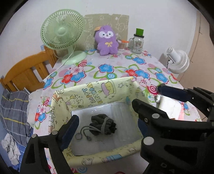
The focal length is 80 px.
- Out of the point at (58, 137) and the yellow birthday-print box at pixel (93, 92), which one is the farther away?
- The yellow birthday-print box at pixel (93, 92)
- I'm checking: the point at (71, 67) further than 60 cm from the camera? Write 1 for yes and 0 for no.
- 0
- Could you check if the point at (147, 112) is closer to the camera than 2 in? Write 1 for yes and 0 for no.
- 0
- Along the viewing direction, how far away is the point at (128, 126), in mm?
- 201 mm
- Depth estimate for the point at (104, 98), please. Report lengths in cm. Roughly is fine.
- 22 cm
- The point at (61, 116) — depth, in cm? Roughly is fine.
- 16 cm
